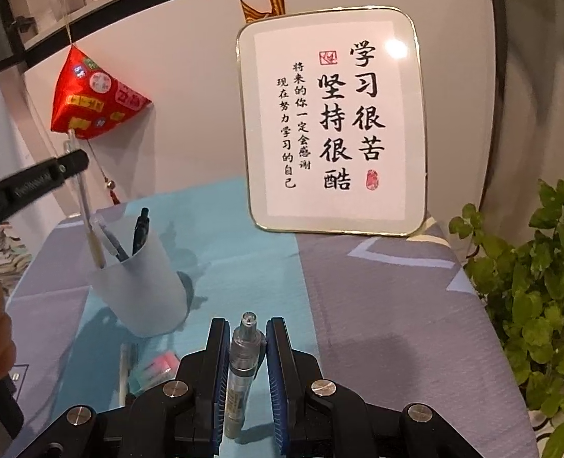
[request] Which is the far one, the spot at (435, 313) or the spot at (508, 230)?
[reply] spot at (508, 230)
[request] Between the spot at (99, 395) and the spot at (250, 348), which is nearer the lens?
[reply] spot at (250, 348)
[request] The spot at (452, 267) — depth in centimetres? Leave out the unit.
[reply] 27.3
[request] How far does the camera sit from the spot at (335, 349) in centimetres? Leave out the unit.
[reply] 23.5
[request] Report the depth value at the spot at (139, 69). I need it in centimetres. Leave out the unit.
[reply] 53.0
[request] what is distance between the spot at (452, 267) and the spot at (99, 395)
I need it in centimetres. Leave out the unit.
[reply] 34.7
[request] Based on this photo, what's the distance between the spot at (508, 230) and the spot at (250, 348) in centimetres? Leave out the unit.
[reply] 94.3
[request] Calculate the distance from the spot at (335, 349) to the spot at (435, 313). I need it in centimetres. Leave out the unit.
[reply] 9.2
